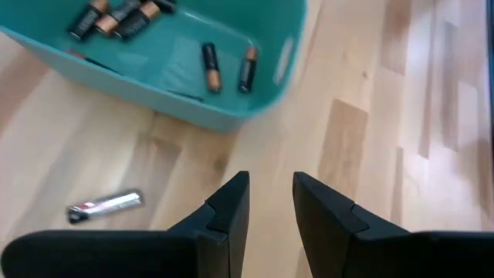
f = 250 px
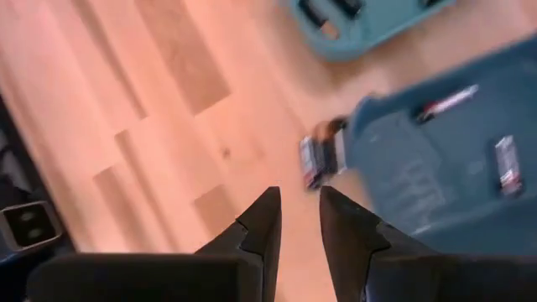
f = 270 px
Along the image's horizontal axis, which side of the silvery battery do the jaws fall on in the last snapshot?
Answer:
left
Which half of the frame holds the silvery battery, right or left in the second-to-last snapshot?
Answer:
left
